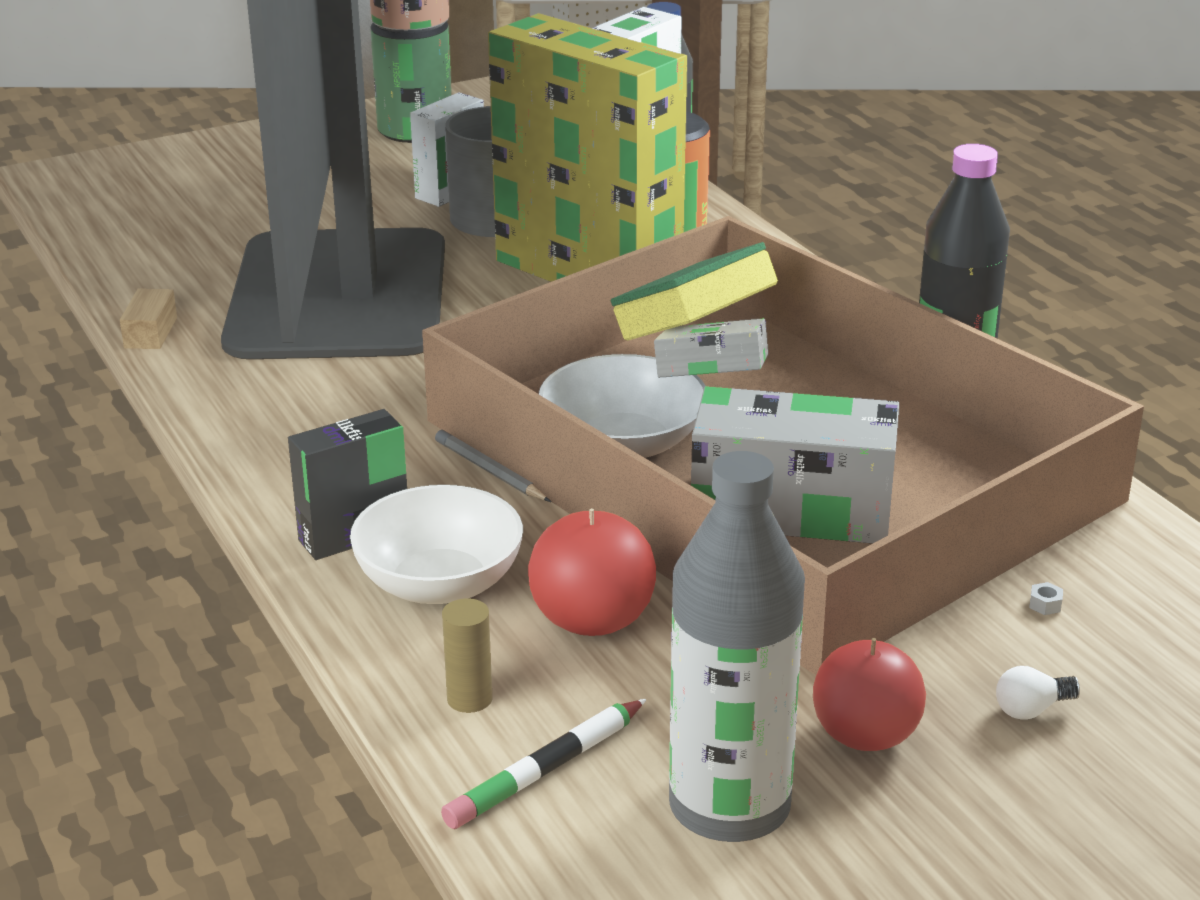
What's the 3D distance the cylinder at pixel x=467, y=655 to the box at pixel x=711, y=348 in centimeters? 32.2 centimeters
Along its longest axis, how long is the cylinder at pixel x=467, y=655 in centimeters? 6.9 centimeters
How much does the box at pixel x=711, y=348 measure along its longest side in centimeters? 7.7 centimeters
